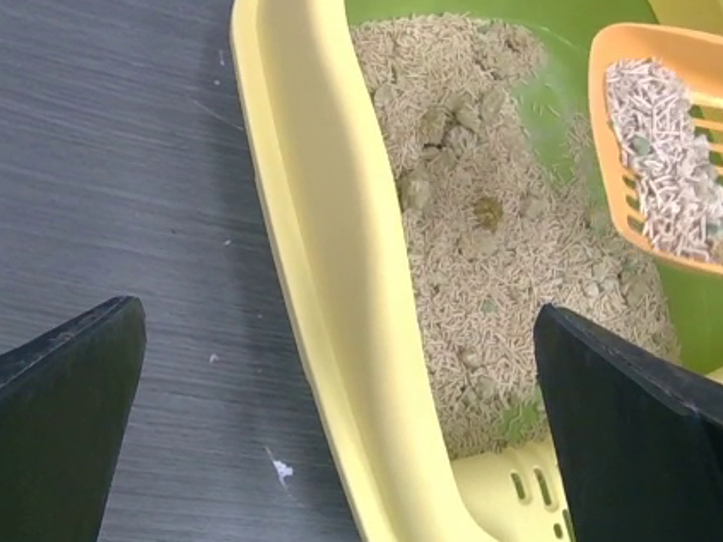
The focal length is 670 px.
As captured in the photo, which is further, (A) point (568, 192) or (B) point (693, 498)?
(A) point (568, 192)

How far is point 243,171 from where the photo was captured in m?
0.389

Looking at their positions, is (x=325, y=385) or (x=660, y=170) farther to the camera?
(x=325, y=385)

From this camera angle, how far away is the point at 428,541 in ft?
0.887

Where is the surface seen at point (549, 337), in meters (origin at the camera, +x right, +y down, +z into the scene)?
(0.039, 0.014, 0.140)

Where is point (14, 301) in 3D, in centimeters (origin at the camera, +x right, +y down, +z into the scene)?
(-17.7, 1.6, 33.6)

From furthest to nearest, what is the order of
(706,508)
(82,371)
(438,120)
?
(438,120), (82,371), (706,508)

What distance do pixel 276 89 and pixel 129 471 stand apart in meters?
0.200

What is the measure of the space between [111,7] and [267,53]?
0.478ft

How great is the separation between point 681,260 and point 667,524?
182mm

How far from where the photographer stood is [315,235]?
291 millimetres

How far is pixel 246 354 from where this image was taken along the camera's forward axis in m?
0.364

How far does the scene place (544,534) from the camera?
11.48 inches

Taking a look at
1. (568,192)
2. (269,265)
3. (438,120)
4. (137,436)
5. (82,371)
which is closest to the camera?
(82,371)

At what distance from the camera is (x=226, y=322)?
36.5 centimetres

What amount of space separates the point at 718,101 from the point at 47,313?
0.331 metres

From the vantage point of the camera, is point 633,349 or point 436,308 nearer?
point 633,349

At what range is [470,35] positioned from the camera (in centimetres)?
44.5

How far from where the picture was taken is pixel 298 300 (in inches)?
11.60

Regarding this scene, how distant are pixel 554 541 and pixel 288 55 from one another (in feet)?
0.788

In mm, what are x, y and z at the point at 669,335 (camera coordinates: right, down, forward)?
(199, 42, 437)

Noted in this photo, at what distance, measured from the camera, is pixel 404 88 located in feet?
1.351

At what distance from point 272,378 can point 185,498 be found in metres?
0.074
